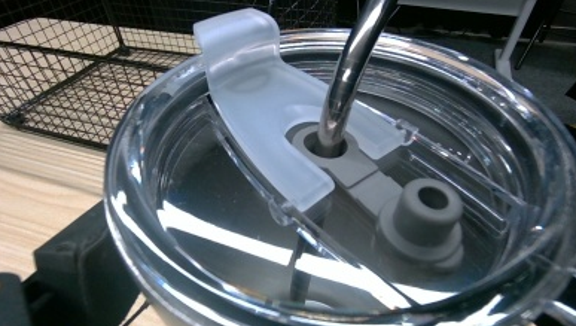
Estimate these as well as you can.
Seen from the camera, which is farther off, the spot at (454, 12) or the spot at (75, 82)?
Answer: the spot at (454, 12)
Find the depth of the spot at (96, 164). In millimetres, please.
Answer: approximately 302 millimeters
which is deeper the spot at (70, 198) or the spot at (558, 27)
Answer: the spot at (558, 27)
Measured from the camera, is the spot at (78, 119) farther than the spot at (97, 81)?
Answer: no
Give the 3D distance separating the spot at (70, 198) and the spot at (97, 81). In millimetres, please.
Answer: approximately 215 millimeters
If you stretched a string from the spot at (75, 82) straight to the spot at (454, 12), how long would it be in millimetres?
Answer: approximately 2155 millimeters
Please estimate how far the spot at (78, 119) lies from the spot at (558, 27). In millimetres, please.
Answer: approximately 2609 millimeters
